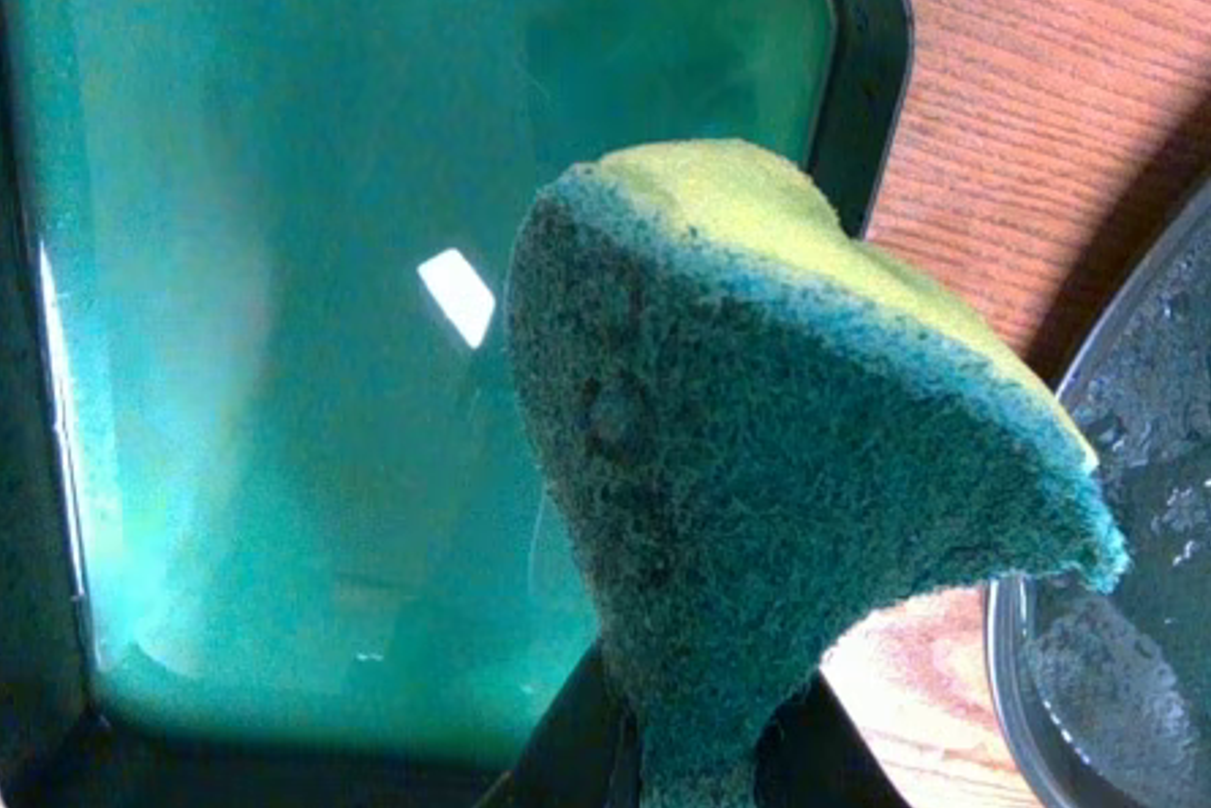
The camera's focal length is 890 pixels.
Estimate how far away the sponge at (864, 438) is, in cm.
7.2
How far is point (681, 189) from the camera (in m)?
0.072
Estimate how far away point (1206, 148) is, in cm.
21.6
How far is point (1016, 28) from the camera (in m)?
0.201
